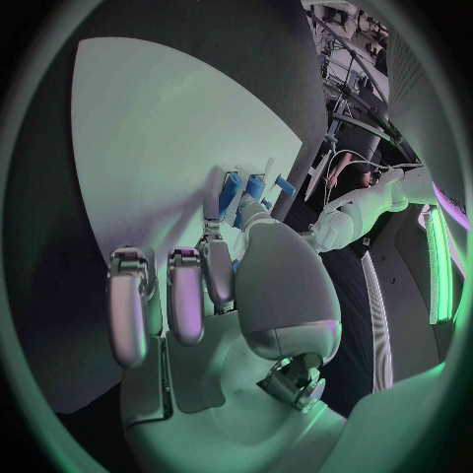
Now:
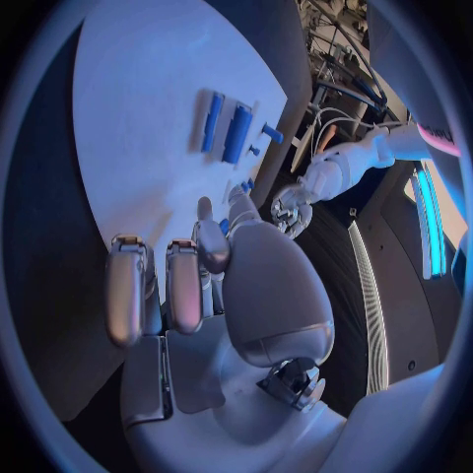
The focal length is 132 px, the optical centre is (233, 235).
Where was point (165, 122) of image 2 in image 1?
[178, 205]
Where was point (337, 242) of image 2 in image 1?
[348, 274]
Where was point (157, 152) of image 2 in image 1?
[171, 229]
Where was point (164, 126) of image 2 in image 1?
[177, 208]
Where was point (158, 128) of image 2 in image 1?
[171, 211]
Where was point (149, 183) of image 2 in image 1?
[164, 253]
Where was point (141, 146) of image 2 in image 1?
[156, 228]
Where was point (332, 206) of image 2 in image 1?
hidden
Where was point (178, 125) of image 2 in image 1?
[191, 204]
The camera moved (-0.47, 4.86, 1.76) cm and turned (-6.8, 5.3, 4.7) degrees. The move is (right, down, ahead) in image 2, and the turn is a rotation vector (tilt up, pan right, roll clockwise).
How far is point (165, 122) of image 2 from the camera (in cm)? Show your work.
Match in image 1: (178, 205)
Lens distortion: too large to triangulate
Estimated depth ≈ 9.2 cm
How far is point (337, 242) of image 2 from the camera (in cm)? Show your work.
Match in image 1: (348, 274)
Lens distortion: too large to triangulate
Estimated depth ≈ 171.8 cm
